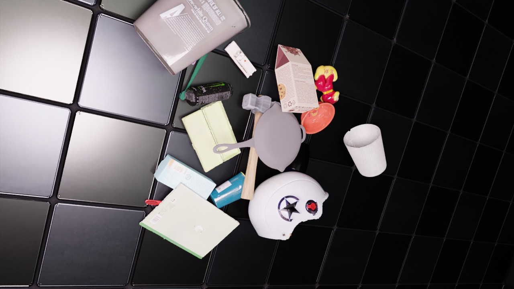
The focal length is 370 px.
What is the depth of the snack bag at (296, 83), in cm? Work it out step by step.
Opposite edges: (288, 46), (301, 113)
Real span ~ 21.2 cm
Span in pixels = sqrt((301 - 288)**2 + (113 - 46)**2) = 68 px
Depth = focal length * real span / span in pixels = 370 * 21.2 / 68 = 115.4 cm
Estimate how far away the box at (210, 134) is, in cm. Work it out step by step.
Opposite edges: (201, 107), (224, 161)
Real span ~ 17.9 cm
Span in pixels = sqrt((224 - 201)**2 + (161 - 107)**2) = 59 px
Depth = focal length * real span / span in pixels = 370 * 17.9 / 59 = 112.3 cm
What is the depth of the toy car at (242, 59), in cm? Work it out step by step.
Opposite edges: (228, 44), (252, 74)
Real span ~ 11.5 cm
Span in pixels = sqrt((252 - 228)**2 + (74 - 44)**2) = 38 px
Depth = focal length * real span / span in pixels = 370 * 11.5 / 38 = 112.0 cm
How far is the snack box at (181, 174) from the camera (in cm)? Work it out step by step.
Opposite edges: (158, 165), (210, 194)
Real span ~ 17.6 cm
Span in pixels = sqrt((210 - 158)**2 + (194 - 165)**2) = 60 px
Depth = focal length * real span / span in pixels = 370 * 17.6 / 60 = 108.5 cm
